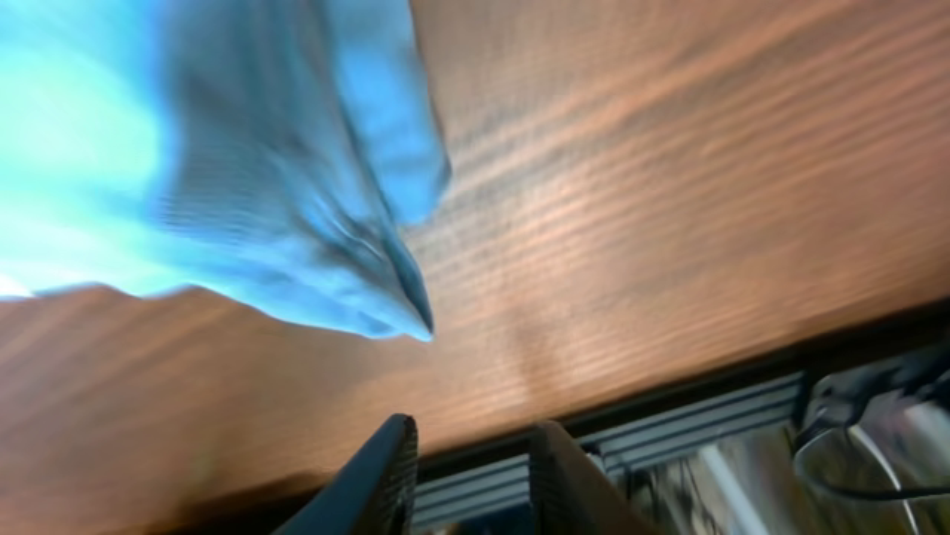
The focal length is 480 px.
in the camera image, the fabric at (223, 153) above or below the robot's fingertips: Above
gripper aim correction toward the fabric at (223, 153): Left by 6 centimeters, up by 5 centimeters
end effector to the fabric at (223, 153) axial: 4 centimeters
